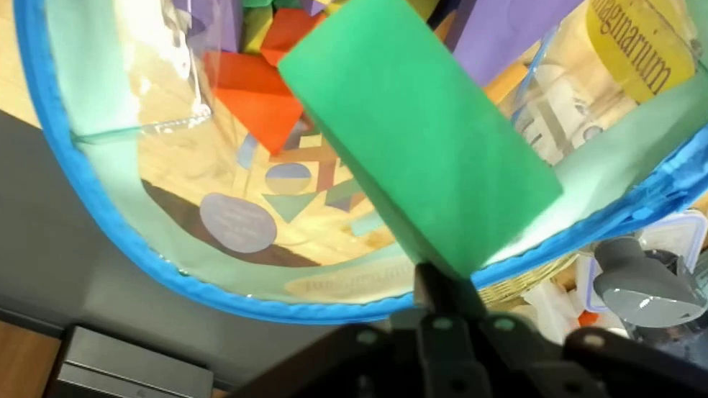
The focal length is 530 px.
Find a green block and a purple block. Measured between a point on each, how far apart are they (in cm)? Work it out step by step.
Green block: at (459, 183), depth ≈ 14.3 cm
Purple block: at (507, 11), depth ≈ 32.6 cm
Offset in the image plane ≈ 14.4 cm
Depth offset = 32.6 - 14.3 = 18.3 cm
Distance = √(offset in the image plane² + depth offset²) = √(14.4² + 18.3²) = 23.3 cm
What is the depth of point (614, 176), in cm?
26.6
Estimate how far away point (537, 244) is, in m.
0.280
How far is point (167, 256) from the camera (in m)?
0.307
